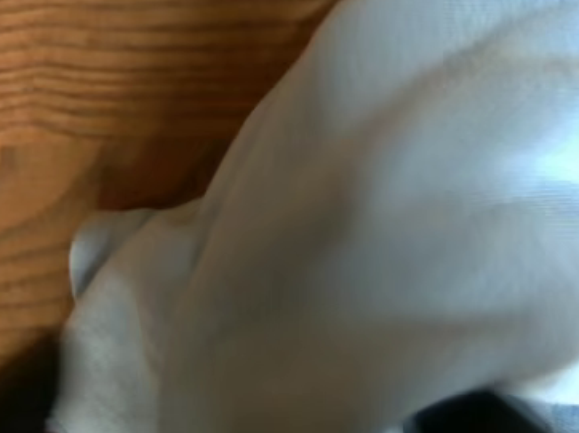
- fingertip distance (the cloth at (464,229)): 49mm
